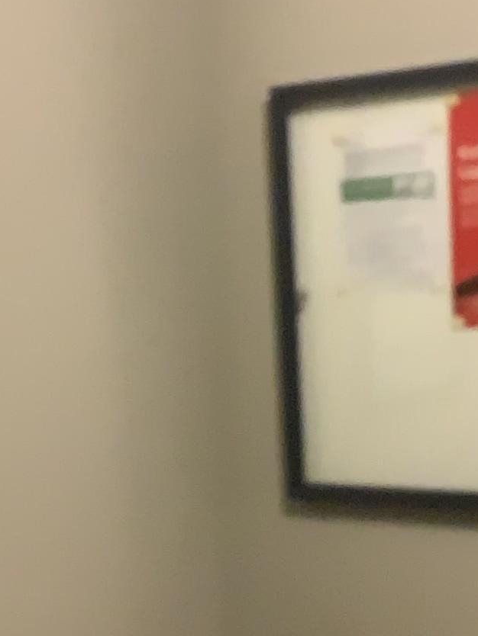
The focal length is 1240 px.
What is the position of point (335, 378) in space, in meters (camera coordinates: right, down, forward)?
(0.26, 0.16, 3.33)

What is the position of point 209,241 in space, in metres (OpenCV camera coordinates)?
(-0.08, -0.22, 3.50)

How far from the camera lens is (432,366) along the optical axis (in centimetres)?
318

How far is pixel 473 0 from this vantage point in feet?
10.1

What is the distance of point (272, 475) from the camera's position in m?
3.43

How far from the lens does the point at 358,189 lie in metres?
3.26

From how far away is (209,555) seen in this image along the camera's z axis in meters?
3.55

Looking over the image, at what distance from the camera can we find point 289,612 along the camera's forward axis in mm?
3445

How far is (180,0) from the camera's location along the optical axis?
351 centimetres

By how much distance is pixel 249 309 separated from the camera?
342 cm

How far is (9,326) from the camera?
288 centimetres

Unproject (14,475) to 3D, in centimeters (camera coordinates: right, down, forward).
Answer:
(-52, 37, 288)
